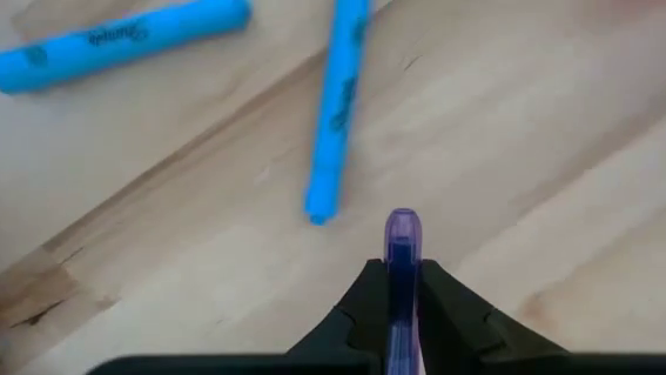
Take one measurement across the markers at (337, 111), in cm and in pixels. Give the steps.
Real size ~ 1.7 cm
Endpoints: (317, 108), (351, 113)
Apparent size = sqrt((351 - 317)**2 + (113 - 108)**2) = 34 px
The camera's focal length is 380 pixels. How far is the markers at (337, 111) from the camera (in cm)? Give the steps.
Distance from the camera = focal length * real size / apparent size = 380 * 1.7 / 34 = 19.0 cm
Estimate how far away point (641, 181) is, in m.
0.232
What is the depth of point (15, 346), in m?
0.205
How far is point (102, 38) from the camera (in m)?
0.172
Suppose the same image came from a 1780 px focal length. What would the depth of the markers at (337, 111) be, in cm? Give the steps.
Distance from the camera = focal length * real size / apparent size = 1780 * 1.7 / 34 = 89.0 cm
